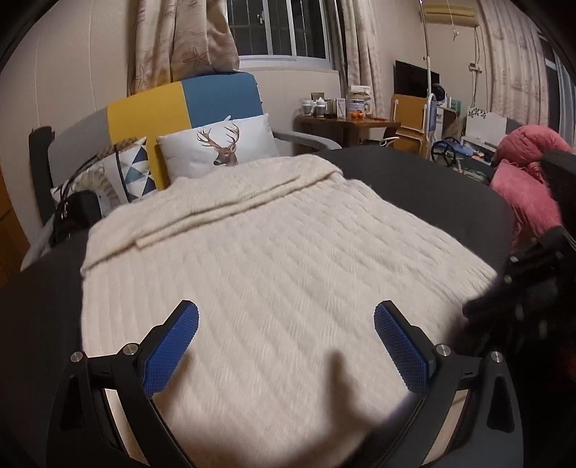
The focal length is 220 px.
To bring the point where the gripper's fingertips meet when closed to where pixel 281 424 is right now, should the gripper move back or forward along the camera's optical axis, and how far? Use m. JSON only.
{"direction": "back", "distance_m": 0.027}

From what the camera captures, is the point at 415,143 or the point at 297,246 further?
the point at 415,143

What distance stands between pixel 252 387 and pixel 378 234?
21.2 cm

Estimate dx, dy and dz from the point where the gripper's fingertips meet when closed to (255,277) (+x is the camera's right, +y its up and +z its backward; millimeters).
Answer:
(-27, -1, -83)

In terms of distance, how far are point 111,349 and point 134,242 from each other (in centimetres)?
16.9

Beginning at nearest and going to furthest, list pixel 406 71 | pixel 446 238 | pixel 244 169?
pixel 446 238
pixel 244 169
pixel 406 71

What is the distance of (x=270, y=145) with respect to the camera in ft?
3.15

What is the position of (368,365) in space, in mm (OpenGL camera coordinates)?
(60, -87, -131)

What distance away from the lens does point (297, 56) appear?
1.21 metres

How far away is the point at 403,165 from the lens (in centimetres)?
49.3

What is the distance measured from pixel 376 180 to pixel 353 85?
1.48 meters

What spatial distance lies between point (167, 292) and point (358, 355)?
187 millimetres

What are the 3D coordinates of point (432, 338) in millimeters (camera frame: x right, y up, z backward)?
(119, -77, -135)

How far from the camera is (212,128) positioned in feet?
2.73

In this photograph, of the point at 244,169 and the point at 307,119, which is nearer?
the point at 244,169

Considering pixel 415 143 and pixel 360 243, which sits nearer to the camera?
pixel 360 243

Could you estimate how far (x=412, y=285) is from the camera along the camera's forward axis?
0.595ft

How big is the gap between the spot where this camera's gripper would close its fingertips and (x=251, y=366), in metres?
0.06

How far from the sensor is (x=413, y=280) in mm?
186

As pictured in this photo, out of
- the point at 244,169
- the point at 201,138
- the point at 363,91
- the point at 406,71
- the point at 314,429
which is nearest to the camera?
the point at 314,429

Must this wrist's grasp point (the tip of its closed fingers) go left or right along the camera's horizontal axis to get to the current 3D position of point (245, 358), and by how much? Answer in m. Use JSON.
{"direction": "left", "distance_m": 0.028}

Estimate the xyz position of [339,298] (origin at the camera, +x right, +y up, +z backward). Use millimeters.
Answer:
(48, -49, -183)

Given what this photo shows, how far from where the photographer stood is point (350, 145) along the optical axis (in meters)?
1.16

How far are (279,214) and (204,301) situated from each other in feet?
0.54

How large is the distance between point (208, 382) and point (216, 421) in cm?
3.1

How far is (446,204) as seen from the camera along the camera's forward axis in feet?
1.04

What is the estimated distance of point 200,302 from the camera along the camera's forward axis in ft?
0.63
